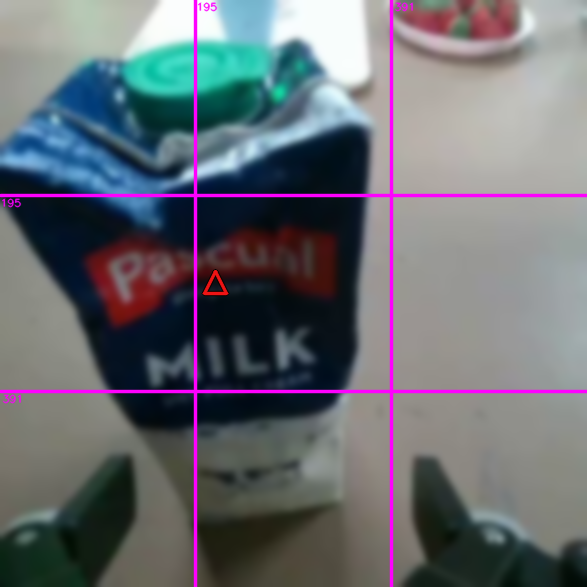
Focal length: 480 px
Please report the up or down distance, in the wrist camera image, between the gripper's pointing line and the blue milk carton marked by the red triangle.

6 centimetres up.

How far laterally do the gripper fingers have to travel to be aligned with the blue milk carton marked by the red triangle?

1 centimetre to the left.

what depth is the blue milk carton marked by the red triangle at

11 centimetres.

